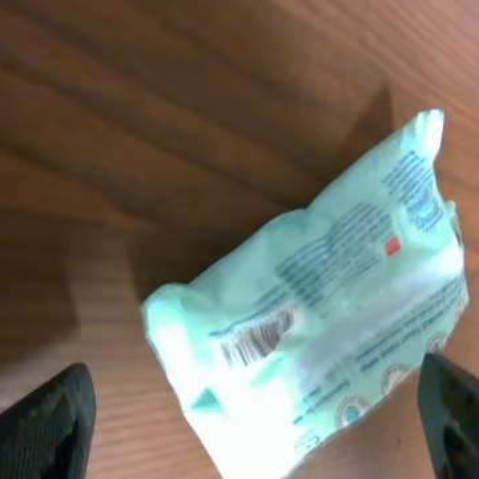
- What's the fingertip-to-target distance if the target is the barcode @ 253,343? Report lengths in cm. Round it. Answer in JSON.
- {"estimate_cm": 3}
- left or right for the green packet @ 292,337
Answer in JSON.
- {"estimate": "right"}
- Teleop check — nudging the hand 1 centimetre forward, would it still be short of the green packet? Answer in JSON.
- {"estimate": true}
